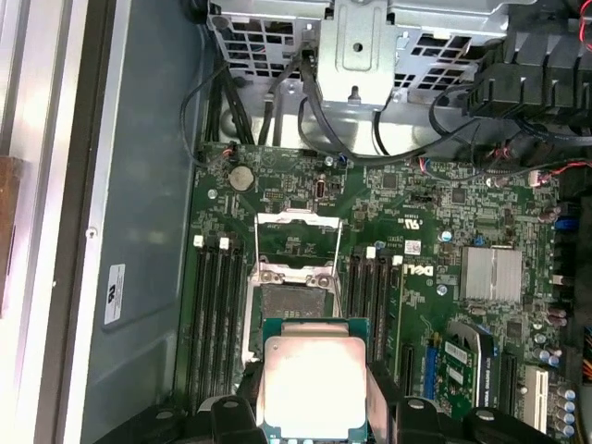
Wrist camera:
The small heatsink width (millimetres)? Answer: About 48 mm
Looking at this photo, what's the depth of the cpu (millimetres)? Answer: About 151 mm
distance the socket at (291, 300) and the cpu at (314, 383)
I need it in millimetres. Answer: About 145 mm
